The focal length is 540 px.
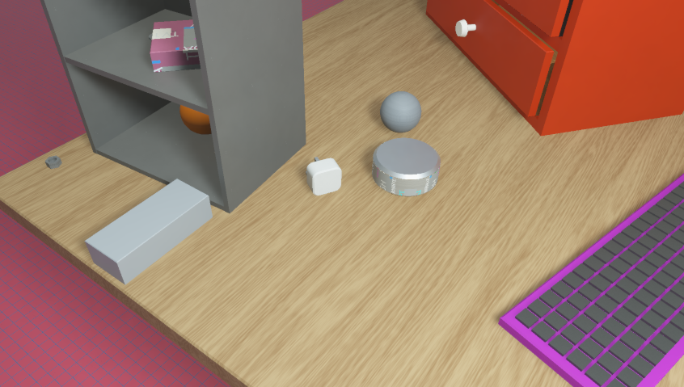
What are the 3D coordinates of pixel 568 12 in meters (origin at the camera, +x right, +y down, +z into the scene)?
(0.288, -0.230, 0.692)

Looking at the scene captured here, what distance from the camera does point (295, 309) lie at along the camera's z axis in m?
0.544

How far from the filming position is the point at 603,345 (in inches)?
19.66

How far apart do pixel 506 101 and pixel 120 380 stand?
3.090ft

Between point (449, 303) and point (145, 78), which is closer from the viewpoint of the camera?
point (449, 303)

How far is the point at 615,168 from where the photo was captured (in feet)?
2.389

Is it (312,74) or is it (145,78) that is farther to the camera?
(312,74)

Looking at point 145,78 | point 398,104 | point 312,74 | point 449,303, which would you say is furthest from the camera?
point 312,74

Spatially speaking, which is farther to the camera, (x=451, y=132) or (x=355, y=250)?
(x=451, y=132)

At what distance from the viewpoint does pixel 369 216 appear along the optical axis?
2.127 feet

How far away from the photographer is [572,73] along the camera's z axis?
722mm

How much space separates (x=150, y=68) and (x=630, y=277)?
56.8 centimetres

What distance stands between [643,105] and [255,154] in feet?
1.879

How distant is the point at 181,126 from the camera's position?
2.532ft

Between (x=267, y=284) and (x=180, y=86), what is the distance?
235mm

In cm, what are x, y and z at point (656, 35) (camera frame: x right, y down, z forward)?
(41.5, -20.9, 71.8)

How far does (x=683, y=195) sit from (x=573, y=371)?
317 mm

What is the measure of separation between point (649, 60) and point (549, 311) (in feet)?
1.398

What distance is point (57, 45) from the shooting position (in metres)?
0.631

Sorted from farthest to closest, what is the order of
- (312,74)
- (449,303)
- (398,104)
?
(312,74), (398,104), (449,303)

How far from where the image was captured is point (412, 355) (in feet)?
1.663

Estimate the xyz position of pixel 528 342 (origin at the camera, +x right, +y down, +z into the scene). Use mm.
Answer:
(174, 139, 508)

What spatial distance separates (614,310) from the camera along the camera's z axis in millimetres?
533
